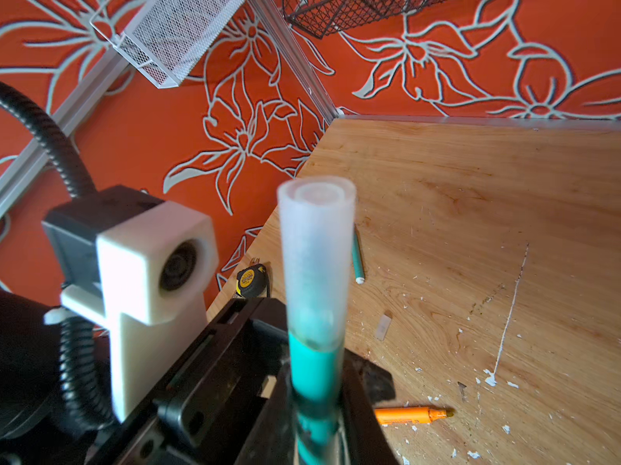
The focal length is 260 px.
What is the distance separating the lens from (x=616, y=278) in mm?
283

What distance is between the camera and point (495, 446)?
0.283 meters

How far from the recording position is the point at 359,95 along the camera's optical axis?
2.160 ft

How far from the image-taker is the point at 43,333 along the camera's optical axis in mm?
140

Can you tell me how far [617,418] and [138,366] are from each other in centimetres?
40.3

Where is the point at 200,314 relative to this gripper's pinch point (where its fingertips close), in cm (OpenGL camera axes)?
(-5.9, 0.8, -4.4)

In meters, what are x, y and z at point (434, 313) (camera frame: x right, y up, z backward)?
(0.181, -0.110, -0.375)

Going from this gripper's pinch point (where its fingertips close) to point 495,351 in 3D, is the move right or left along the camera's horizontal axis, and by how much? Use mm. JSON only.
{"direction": "right", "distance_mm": 226}

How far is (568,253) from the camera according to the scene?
0.316m

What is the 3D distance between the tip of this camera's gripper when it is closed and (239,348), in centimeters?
6.3

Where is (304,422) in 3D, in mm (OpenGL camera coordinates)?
(-1, -47, -69)

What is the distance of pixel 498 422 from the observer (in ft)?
0.952

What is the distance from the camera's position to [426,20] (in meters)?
0.415

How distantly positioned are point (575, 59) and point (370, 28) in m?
0.323

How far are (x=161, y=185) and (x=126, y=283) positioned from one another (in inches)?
22.67

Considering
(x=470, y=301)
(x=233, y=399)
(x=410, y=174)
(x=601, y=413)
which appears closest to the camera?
(x=233, y=399)

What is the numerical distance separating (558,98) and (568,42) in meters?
0.083

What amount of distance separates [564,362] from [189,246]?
392mm

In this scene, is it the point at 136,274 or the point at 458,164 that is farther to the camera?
the point at 458,164

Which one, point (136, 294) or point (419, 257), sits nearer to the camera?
point (136, 294)

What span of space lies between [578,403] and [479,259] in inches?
6.72

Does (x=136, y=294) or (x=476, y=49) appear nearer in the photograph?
(x=136, y=294)

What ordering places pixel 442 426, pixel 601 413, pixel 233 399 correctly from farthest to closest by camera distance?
pixel 442 426
pixel 601 413
pixel 233 399

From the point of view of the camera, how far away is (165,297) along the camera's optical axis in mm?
89

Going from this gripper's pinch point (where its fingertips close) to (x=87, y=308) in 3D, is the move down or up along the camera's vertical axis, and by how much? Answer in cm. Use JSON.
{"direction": "up", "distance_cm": 2.2}

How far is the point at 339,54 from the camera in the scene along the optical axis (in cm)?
58.8

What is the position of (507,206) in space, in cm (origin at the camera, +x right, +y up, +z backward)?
(29.5, 3.6, -38.0)
